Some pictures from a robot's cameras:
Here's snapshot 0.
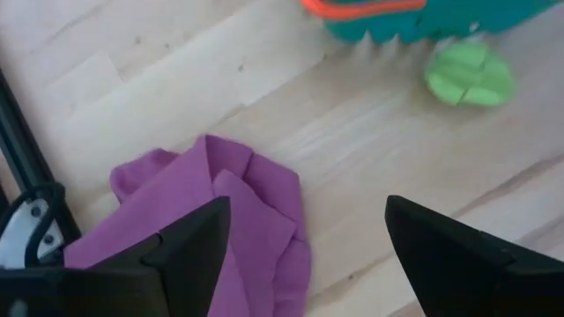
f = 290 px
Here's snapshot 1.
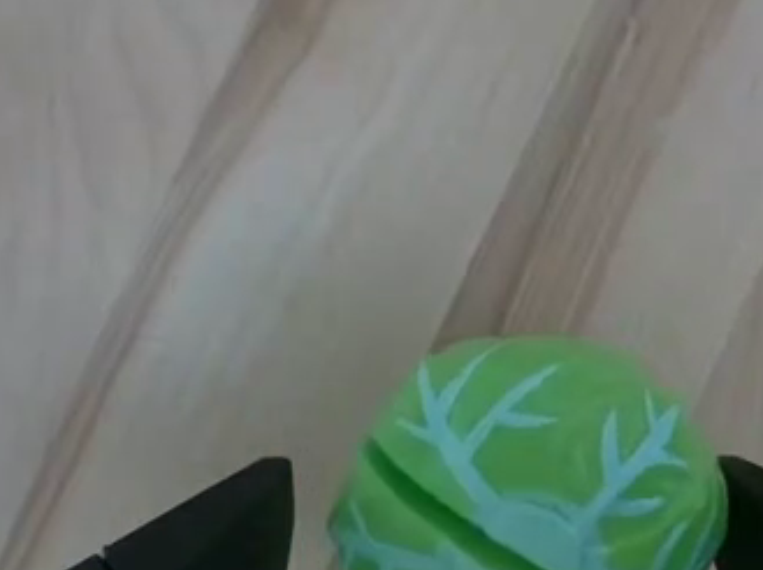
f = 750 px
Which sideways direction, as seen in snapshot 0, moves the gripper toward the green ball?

Right.

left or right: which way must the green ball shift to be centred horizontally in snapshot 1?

Left.

